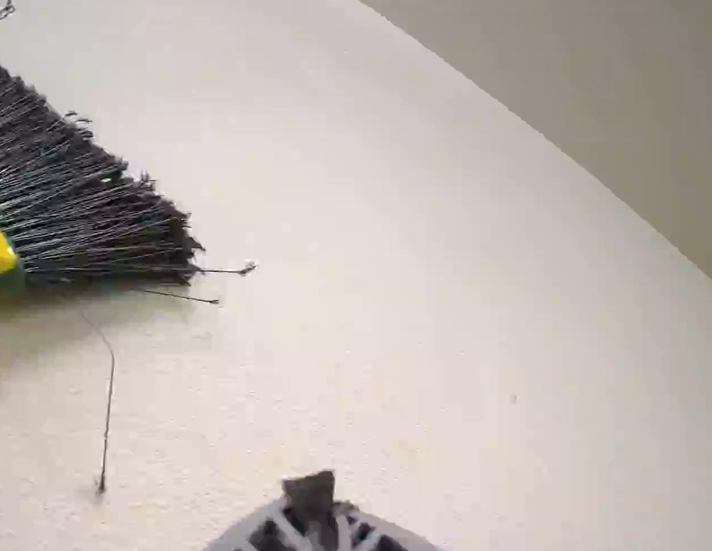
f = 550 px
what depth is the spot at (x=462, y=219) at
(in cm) Approximately 93.9 centimetres.
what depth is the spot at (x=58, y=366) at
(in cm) Approximately 34.5 centimetres.
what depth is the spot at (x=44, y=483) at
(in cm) Approximately 28.4 centimetres.
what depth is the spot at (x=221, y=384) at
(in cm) Approximately 41.0 centimetres.
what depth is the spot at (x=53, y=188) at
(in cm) Approximately 41.5 centimetres.
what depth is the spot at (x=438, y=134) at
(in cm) Approximately 124.0 centimetres.
